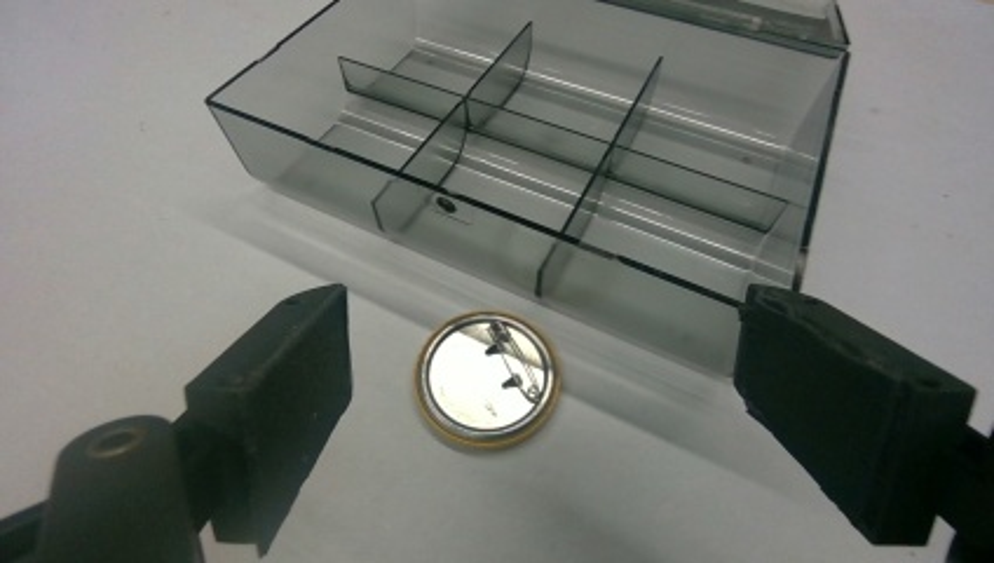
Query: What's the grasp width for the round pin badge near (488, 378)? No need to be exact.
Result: 4 centimeters
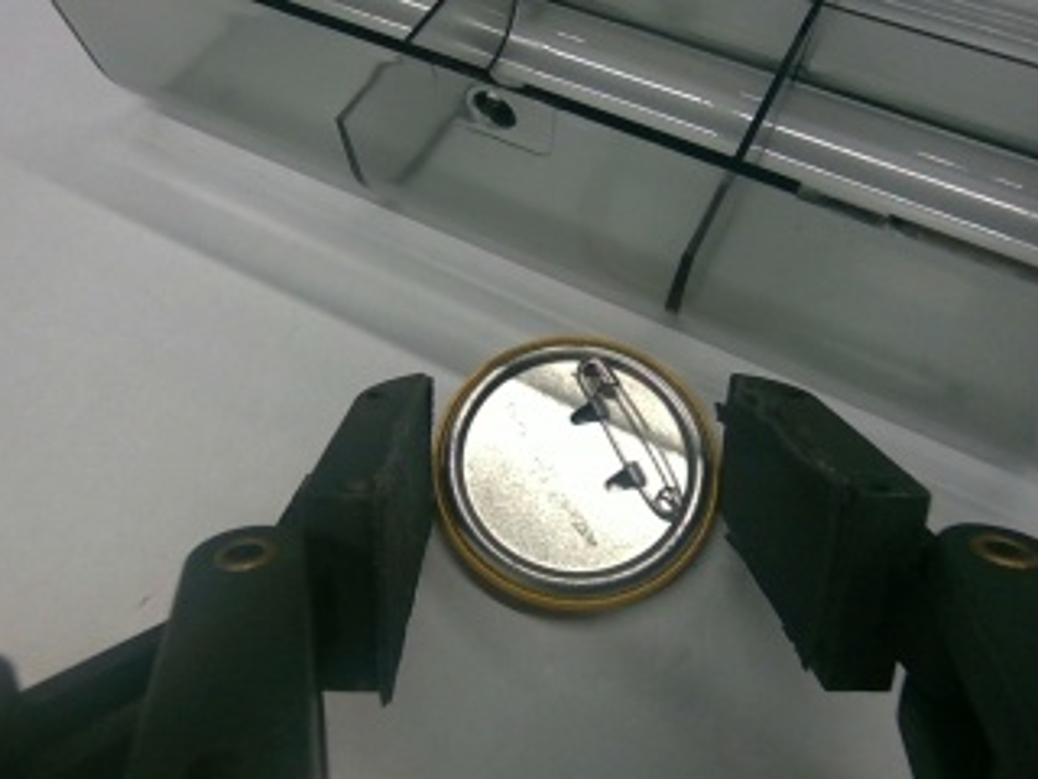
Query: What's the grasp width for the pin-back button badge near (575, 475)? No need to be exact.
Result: 4 centimeters
